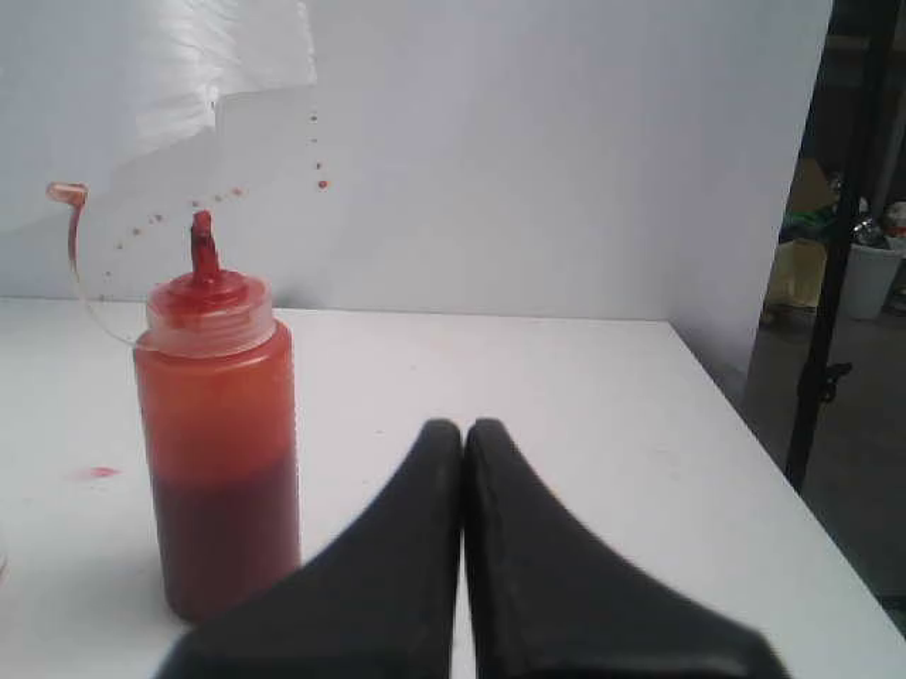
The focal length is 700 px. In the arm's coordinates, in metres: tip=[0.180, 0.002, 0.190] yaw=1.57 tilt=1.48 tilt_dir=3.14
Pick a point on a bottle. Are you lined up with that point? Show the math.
Bottle: pixel (215, 439)
Spot straight below the gripper: below the picture
Offset right in the picture ≈ -0.098 m
Offset up in the picture ≈ 0.165 m
Picture right, in the arm's axes = (cos(yaw), sin(yaw)) = (cos(1.57), sin(1.57)) = (0.001, 1.000)
Picture up, in the arm's axes = (-sin(yaw), cos(yaw)) = (-1.000, 0.001)
Move = offset right × picture right + offset up × picture up = -0.098 × (0.001, 1.000) + 0.165 × (-1.000, 0.001) = (-0.165, -0.098) m
Target = tip + move = (0.180, 0.002) + (-0.165, -0.098) = (0.015, -0.096) m
Length of the move = √((-0.165)² + (-0.098)²) = 0.192 m
Lined up (within 0.02 m)? 0.192 ≥ 0.02, so no
